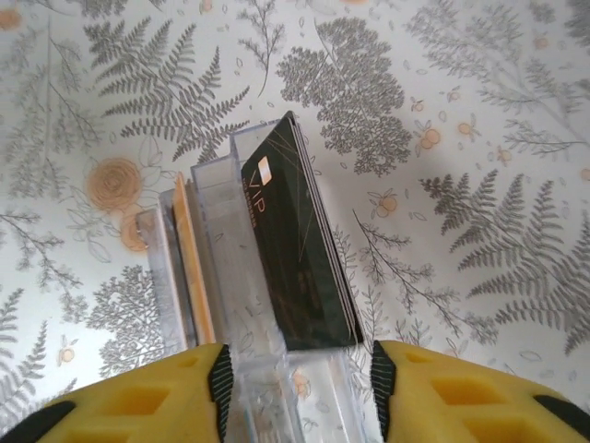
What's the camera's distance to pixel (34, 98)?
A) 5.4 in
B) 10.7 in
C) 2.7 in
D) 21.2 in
B)
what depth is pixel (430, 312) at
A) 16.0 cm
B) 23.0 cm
B)
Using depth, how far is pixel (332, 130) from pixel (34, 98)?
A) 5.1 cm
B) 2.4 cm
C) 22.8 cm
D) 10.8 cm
C)
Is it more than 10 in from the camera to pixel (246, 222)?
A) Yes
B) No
B)
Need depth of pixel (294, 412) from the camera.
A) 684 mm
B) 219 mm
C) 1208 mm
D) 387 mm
B)
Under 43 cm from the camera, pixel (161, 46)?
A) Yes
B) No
A)
